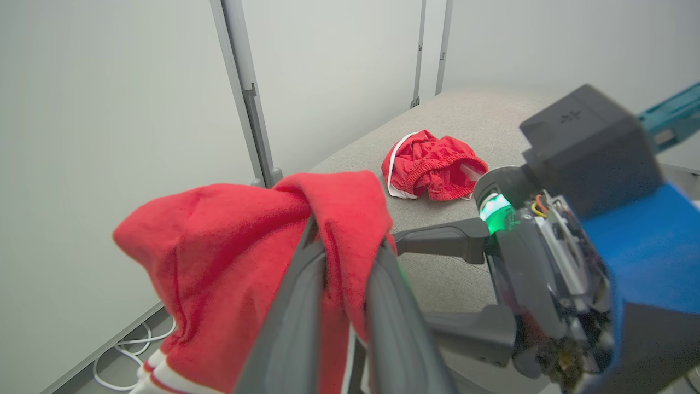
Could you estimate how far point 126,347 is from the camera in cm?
61.4

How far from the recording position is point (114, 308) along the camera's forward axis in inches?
21.90

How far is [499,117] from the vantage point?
28.88 inches

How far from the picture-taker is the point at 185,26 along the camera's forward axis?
0.526 m

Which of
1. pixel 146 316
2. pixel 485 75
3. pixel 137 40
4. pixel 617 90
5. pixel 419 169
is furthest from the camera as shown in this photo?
pixel 485 75

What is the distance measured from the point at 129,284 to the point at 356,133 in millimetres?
905

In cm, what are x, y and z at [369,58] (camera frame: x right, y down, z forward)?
(7.9, -51.9, 105.7)

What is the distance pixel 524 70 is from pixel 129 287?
5.135 ft

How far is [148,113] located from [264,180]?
35.8 cm

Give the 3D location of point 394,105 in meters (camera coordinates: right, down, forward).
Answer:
(0.226, -0.424, 1.359)

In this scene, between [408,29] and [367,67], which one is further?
[408,29]

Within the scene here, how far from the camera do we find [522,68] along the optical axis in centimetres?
115.1

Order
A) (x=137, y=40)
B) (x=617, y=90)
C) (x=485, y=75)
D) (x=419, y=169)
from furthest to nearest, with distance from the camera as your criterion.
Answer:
(x=485, y=75), (x=617, y=90), (x=137, y=40), (x=419, y=169)

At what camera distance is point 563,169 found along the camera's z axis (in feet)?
0.296

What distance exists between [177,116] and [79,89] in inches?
6.45

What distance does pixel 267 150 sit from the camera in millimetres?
796

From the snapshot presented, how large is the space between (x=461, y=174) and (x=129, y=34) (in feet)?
2.083

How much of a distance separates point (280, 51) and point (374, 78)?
0.513m

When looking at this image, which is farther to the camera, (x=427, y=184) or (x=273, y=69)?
(x=273, y=69)

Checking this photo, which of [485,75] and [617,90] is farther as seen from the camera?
[485,75]

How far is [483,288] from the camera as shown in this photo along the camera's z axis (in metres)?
0.360

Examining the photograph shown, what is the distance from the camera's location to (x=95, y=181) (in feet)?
1.558

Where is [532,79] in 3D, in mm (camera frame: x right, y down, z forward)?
(802, -479, 1150)
